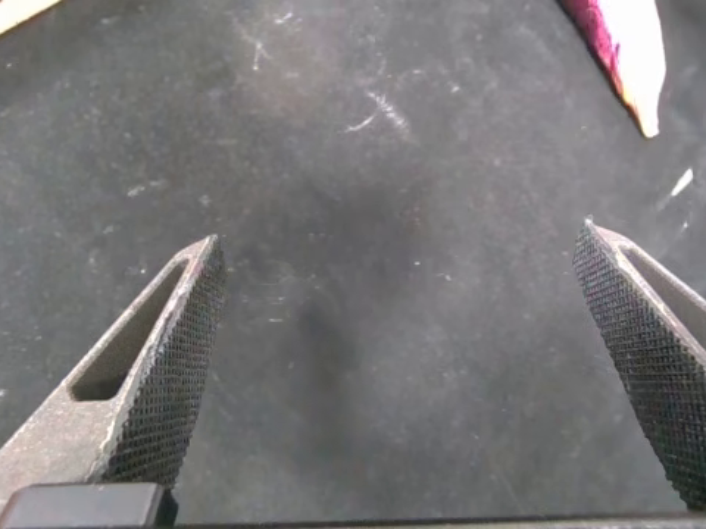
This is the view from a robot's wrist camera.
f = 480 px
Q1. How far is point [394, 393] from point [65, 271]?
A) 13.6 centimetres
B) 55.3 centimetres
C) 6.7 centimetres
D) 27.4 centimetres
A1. A) 13.6 centimetres

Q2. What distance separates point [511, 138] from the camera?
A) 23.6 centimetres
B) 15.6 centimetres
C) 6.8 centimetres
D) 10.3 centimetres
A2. A) 23.6 centimetres

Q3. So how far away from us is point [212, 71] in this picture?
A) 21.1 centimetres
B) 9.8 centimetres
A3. A) 21.1 centimetres

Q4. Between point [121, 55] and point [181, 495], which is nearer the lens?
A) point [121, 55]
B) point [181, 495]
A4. B) point [181, 495]

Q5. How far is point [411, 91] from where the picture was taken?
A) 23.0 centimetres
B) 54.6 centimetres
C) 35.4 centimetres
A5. A) 23.0 centimetres

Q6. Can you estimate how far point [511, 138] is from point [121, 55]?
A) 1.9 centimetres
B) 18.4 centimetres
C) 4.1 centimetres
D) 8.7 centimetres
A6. B) 18.4 centimetres

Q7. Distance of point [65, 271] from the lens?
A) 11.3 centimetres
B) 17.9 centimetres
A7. B) 17.9 centimetres

